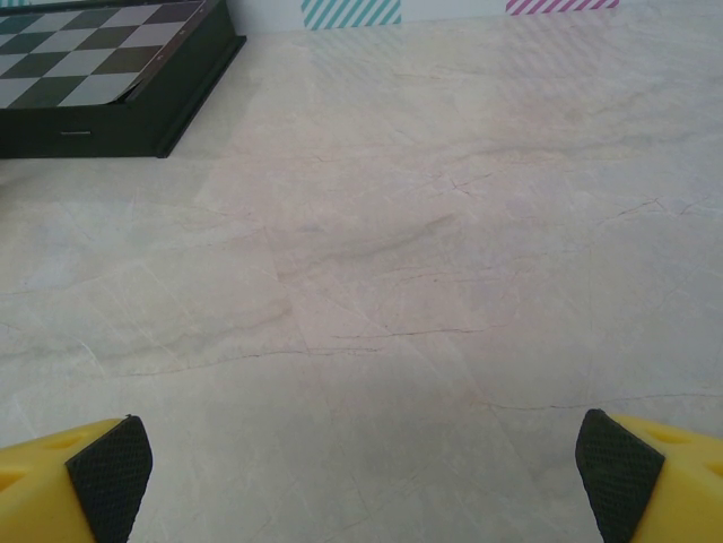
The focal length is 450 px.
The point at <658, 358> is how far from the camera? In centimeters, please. 17.0
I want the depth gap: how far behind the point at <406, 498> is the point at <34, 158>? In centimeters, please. 17.2
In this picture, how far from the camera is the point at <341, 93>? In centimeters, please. 32.6
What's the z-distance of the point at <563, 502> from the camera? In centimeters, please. 14.4
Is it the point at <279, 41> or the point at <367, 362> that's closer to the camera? point at <367, 362>
